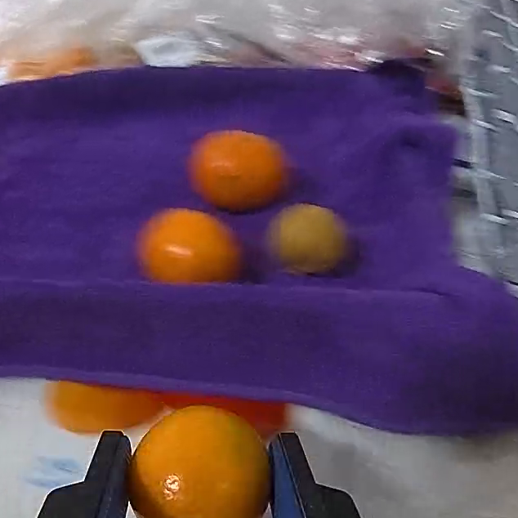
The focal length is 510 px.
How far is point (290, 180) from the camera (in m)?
0.238
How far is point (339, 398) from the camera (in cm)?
14.6
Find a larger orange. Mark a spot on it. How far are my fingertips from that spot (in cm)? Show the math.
Where the fingertips would meet: at (203, 455), depth ≈ 12.9 cm
Larger orange: at (196, 475), depth ≈ 10.3 cm
Ahead = object depth - fingertip depth = 10.3 - 12.9 = -2.6 cm
Right of the fingertips ≈ -0.2 cm
Down from the fingertips ≈ -0.3 cm
Straight-line distance = √(ahead² + right² + down²) = √((-2.6)² + (-0.2)² + (-0.3)²) = 2.6 cm
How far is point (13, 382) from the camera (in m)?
0.171
